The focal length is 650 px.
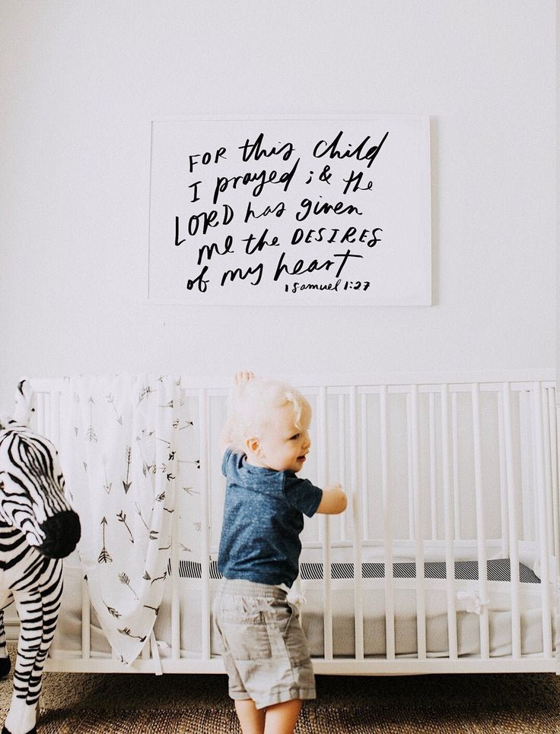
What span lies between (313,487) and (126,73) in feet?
5.30

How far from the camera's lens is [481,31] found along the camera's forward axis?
215 centimetres

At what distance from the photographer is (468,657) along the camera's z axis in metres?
1.44

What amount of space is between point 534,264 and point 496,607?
46.1 inches

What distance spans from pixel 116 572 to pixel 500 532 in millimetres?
1256

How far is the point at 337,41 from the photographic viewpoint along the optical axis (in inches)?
84.4

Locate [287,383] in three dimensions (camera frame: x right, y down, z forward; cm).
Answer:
(1, 3, 133)

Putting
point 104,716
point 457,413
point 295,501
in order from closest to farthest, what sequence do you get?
point 295,501, point 104,716, point 457,413

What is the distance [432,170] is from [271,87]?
23.5 inches

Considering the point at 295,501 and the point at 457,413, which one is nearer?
the point at 295,501

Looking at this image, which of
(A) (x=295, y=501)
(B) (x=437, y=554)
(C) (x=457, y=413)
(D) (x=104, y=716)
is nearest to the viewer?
(A) (x=295, y=501)

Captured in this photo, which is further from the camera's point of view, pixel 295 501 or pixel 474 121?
pixel 474 121

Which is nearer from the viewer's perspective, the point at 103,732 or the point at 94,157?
the point at 103,732

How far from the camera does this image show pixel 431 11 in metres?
2.15

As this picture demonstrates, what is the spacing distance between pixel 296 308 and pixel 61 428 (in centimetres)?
91

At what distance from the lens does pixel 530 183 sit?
2.15 m

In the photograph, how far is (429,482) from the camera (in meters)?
2.10

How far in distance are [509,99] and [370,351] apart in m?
0.95

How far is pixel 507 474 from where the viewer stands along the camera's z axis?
1414 mm

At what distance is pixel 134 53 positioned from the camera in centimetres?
216

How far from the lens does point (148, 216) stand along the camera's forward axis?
2.14 meters

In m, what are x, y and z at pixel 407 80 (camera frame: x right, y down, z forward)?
(0.42, -0.94, 2.14)

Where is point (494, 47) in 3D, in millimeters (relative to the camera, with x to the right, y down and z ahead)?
(707, -1052, 2148)
